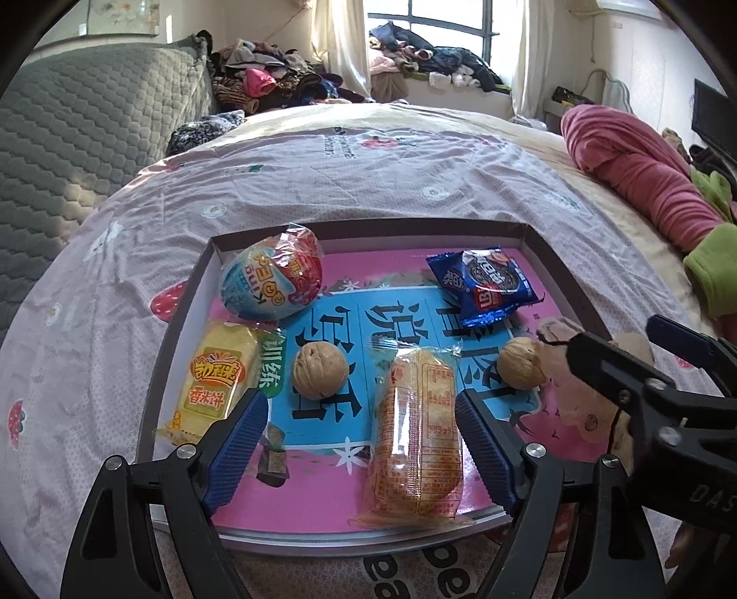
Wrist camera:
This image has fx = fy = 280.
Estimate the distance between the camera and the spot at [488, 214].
290mm
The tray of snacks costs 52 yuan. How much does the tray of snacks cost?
The tray of snacks costs 52 yuan.
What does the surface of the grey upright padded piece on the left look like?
It has a quilted pattern of stitched lines.
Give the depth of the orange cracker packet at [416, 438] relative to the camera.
116mm
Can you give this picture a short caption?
Gripper over snacks and walnuts on a bed
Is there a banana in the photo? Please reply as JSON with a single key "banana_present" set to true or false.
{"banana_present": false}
